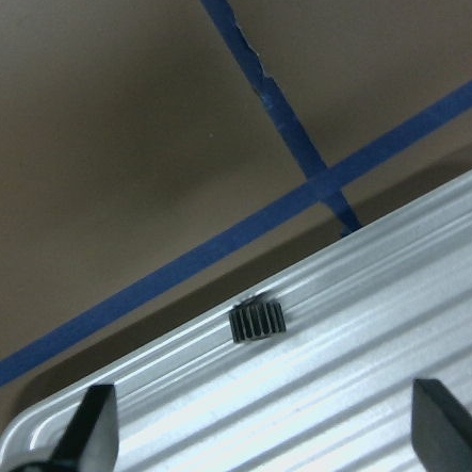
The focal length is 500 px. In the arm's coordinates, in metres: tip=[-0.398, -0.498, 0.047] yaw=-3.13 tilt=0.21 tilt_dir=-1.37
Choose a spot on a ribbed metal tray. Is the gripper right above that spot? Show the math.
Ribbed metal tray: pixel (443, 290)
Going straight down, the gripper lands at: (258, 364)
Offset right in the picture ≈ 0.077 m
Offset up in the picture ≈ 0.030 m
Picture right, in the arm's axes = (cos(yaw), sin(yaw)) = (cos(-3.13), sin(-3.13)) = (-1.000, -0.012)
Picture up, in the arm's axes = (-sin(yaw), cos(yaw)) = (0.012, -1.000)
Move = offset right × picture right + offset up × picture up = 0.077 × (-1.000, -0.012) + 0.030 × (0.012, -1.000) = (-0.077, -0.031) m
Goal = tip + move = (-0.398, -0.498) + (-0.077, -0.031) = (-0.475, -0.529) m
Length of the move = √((-0.077)² + (-0.031)²) = 0.083 m
Lined up (within 0.02 m)? 0.083 ≥ 0.02, so no
